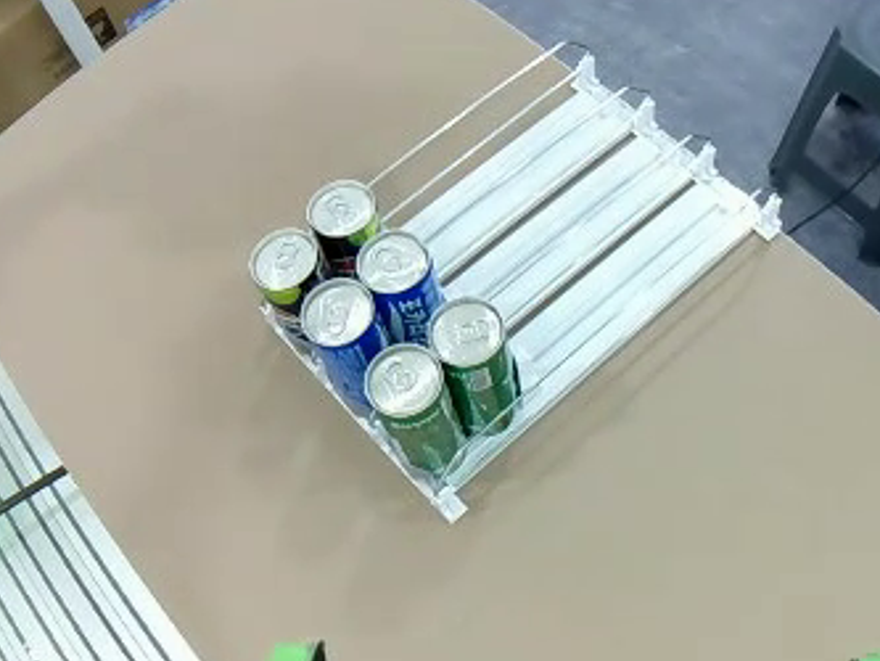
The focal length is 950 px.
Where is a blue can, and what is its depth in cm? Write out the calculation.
Position in the image: (339, 315)
Edge pixels: (320, 358), (379, 329)
Size in pixels = √((379 − 320)² + (358 − 329)²) = 66 px
Actual size ≈ 4.5 cm
Distance from the camera = focal length × actual size / size in pixels = 950 × 4.5 / 66 = 64.8 cm
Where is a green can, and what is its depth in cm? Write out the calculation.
Position in the image: (469, 331)
Edge pixels: (447, 373), (511, 355)
Size in pixels = √((511 − 447)² + (373 − 355)²) = 66 px
Actual size ≈ 4.5 cm
Distance from the camera = focal length × actual size / size in pixels = 950 × 4.5 / 66 = 64.8 cm
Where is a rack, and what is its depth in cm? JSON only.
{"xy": [590, 218], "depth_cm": 80.8}
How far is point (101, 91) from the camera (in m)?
0.905
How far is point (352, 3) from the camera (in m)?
0.931
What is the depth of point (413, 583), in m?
0.699
